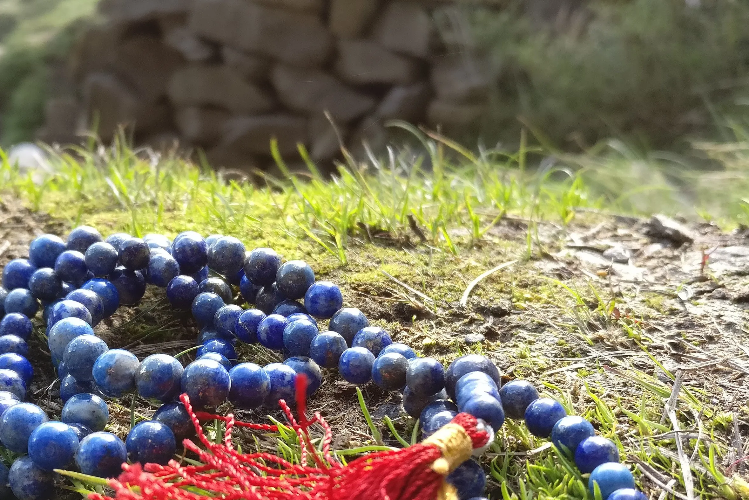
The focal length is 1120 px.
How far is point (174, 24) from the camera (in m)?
3.21
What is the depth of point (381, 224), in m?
0.95
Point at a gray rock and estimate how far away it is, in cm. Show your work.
Pixel: (259, 28)
Endpoints: (193, 7), (330, 49)
Size in pixels = sqrt((330 - 193)^2 + (49 - 7)^2) = 143 px
Real size ≈ 37.0 cm
Distance from the camera = focal length * real size / size in pixels = 1120 * 37.0 / 143 = 289.8 cm
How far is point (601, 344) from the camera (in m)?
0.78
